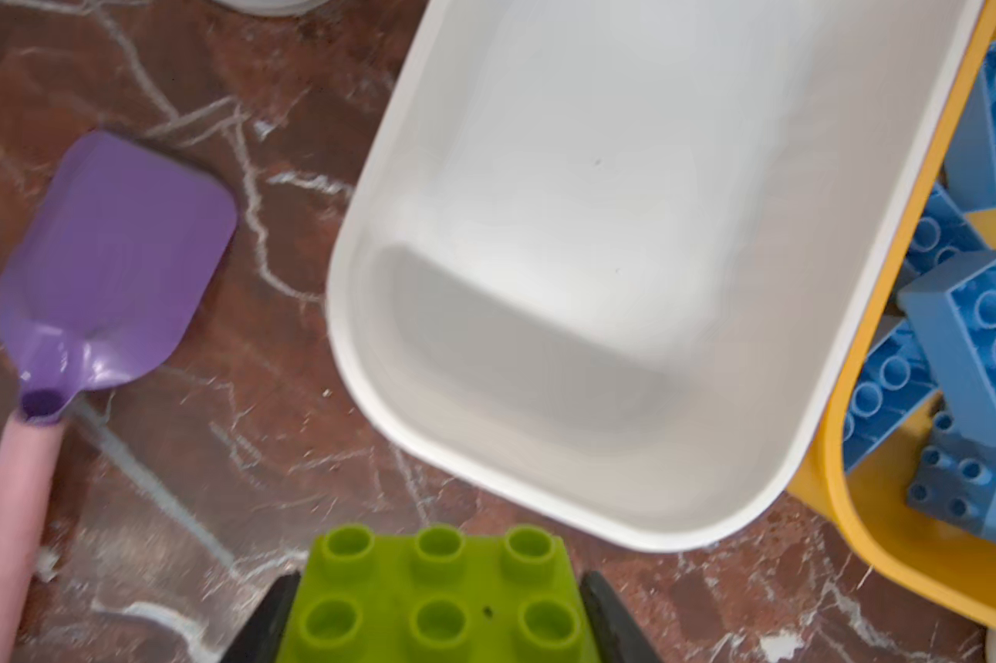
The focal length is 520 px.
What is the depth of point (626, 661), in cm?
7.0
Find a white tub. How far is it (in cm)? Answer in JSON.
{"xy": [676, 78], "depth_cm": 22.4}
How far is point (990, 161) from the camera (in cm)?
21.5
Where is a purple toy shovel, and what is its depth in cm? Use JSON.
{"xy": [111, 267], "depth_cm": 19.1}
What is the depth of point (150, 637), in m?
0.217
